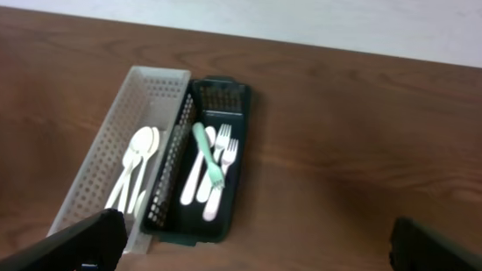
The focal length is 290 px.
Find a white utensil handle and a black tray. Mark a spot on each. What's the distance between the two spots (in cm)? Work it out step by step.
White utensil handle: pixel (189, 189), depth: about 51.6 cm
Black tray: pixel (216, 101), depth: about 58.2 cm
Gap across the image: about 17.2 cm
Depth gap = 58.2 - 51.6 = 6.6 cm
Total distance = sqrt(gap across the image^2 + depth gap^2) = sqrt(17.2^2 + 6.6^2) = 18.4 cm
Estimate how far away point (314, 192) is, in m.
0.516
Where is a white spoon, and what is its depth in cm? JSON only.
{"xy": [146, 153], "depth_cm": 54.4}
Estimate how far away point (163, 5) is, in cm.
70.7
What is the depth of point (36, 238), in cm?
47.9
